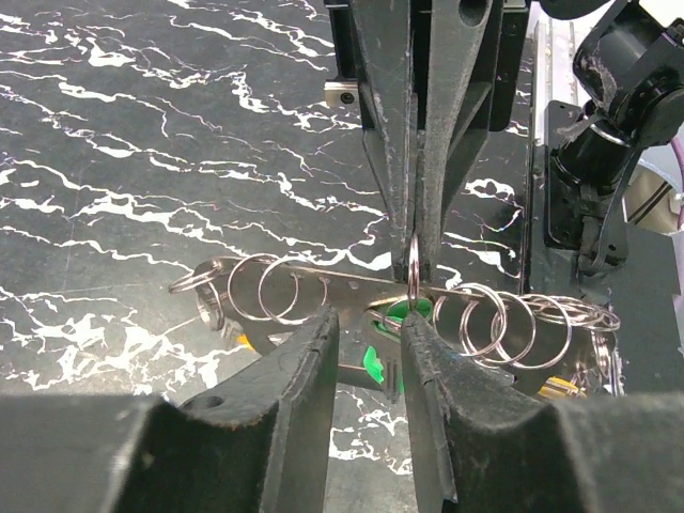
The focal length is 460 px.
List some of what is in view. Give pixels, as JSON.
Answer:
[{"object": "thin silvery ring", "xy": [415, 266]}, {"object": "flat silvery strip", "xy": [347, 285]}]

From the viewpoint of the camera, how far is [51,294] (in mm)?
311

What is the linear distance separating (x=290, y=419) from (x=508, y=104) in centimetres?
15.9

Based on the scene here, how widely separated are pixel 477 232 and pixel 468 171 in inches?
8.20

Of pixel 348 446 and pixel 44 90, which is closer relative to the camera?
pixel 348 446

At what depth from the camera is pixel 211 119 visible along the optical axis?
1.383 feet

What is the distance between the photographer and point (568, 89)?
50.6 cm

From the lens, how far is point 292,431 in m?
0.072

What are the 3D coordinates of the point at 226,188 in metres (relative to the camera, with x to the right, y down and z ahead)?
(-0.091, -0.054, 0.376)

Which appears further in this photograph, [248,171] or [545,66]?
[545,66]

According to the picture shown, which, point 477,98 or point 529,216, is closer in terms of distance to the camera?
point 477,98

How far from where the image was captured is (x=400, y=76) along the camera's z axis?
0.451 ft

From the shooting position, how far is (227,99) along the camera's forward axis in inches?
17.24

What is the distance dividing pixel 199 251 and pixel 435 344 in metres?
0.265

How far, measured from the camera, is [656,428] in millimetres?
30

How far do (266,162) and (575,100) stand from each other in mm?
350

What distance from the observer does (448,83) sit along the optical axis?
0.135 m

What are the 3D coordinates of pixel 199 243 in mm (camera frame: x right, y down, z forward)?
(-103, -10, 344)
